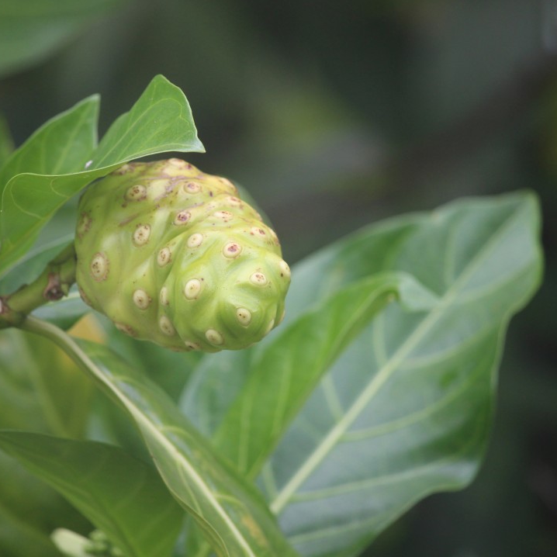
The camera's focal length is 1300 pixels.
Relative to the camera, the green unripe fruit at (178, 257) sits at a depth of 368 mm.
The green unripe fruit at (178, 257) is approximately 53 mm in width.
